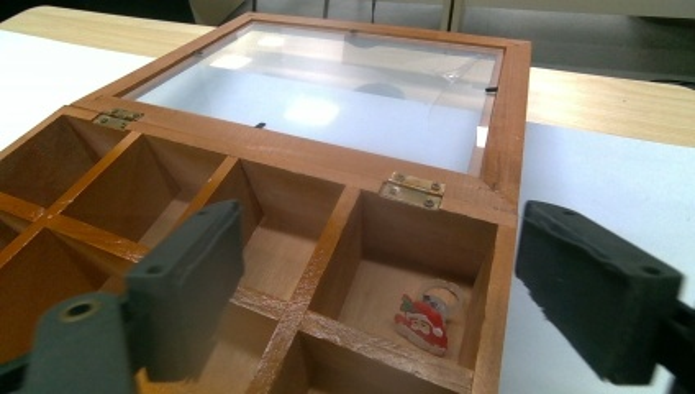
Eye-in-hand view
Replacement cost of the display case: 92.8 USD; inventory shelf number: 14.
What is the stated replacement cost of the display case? 92.8 USD
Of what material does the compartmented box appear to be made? Wood
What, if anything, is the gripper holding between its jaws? The gripper is not holding anything.
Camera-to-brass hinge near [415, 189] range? It's roughly 0.153 metres from the lens.
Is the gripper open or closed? Open
